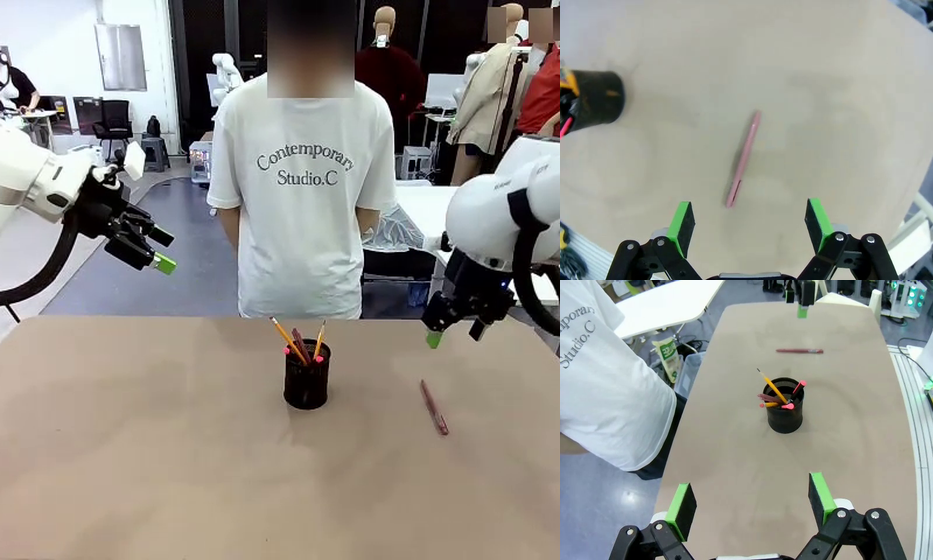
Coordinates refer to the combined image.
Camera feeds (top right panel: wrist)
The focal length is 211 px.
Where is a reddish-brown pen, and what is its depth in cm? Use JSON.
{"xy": [743, 159], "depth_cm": 27.3}
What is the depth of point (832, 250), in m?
0.08
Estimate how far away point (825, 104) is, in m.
0.26
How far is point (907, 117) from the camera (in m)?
0.25
